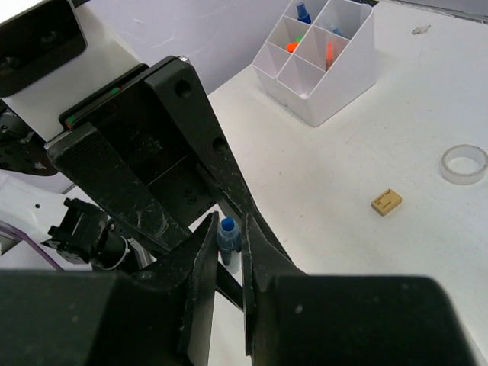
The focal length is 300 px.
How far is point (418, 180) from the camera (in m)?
0.402
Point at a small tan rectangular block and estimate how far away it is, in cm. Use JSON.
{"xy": [389, 200], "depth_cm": 39.0}
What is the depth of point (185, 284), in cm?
6.5
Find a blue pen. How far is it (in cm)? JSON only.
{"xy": [303, 17], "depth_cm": 54.0}
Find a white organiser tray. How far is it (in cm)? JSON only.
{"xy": [295, 78], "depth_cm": 54.7}
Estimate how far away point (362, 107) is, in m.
0.512
